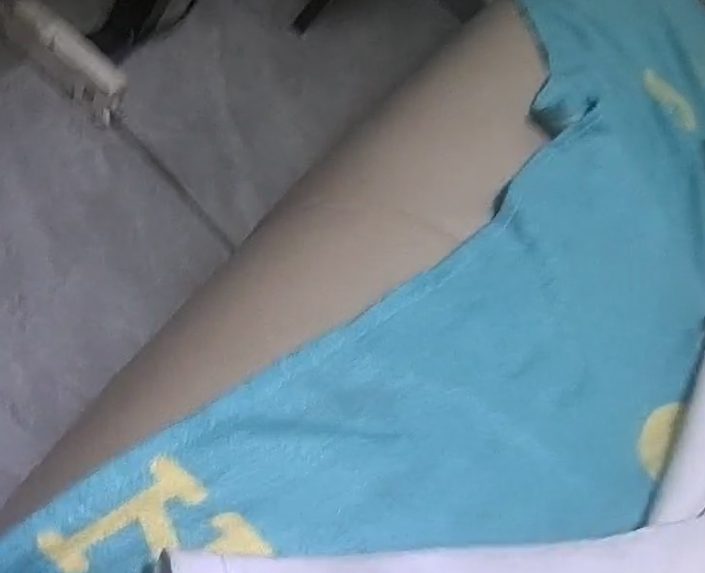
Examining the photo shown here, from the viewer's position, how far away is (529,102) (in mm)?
390

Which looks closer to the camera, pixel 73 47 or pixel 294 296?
pixel 294 296

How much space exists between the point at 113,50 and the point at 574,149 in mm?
592

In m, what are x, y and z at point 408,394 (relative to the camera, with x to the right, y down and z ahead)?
(0.016, 0.031, 0.212)

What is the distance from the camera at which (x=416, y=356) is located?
0.728ft

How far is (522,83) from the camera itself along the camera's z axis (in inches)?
16.11

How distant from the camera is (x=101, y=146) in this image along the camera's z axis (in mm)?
696

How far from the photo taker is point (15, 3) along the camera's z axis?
2.200 feet

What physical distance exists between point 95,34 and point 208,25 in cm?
17.0

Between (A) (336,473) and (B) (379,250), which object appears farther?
(B) (379,250)

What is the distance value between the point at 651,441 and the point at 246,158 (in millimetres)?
612

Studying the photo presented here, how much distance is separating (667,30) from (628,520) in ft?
1.99

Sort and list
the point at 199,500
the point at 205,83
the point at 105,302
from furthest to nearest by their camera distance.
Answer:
the point at 205,83 → the point at 105,302 → the point at 199,500

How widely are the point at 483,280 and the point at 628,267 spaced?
0.367ft

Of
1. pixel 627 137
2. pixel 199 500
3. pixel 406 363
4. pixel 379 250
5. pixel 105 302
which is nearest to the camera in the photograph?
pixel 199 500

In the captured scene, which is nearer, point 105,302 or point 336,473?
point 336,473

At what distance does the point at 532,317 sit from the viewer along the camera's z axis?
265 mm

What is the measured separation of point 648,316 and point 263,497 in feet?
0.73

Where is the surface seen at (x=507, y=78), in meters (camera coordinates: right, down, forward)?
(0.090, -0.124, 0.410)

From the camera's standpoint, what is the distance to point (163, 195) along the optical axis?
70.8 cm

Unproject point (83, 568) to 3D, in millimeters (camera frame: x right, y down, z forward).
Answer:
(-60, 62, 147)

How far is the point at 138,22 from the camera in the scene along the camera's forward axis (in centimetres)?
76.9

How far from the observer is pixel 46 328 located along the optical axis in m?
0.57
